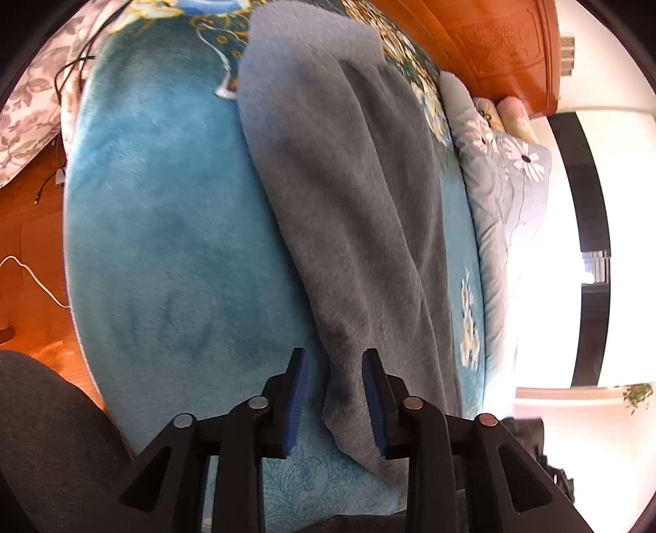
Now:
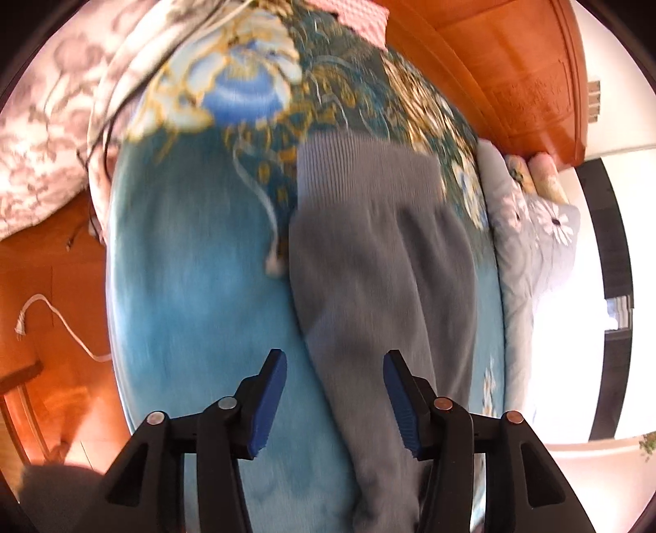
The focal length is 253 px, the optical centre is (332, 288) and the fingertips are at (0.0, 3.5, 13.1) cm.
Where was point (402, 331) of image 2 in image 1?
[351, 143]
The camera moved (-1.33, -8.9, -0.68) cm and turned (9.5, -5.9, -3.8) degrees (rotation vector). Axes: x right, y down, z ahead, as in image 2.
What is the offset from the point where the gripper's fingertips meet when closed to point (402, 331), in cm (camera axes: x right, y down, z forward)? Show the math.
In image 1: (351, 143)
Lens distortion: too large to triangulate
Estimated depth ≈ 15.1 cm
Right of the camera ≈ 4.4 cm
Down from the camera ≈ 2.6 cm
Offset = (right, down, depth) - fingertips = (4.4, 2.6, 15.1) - (0.0, 3.5, 13.1) = (4.4, -0.9, 2.0) cm
Would the fingertips close on that exact spot? no
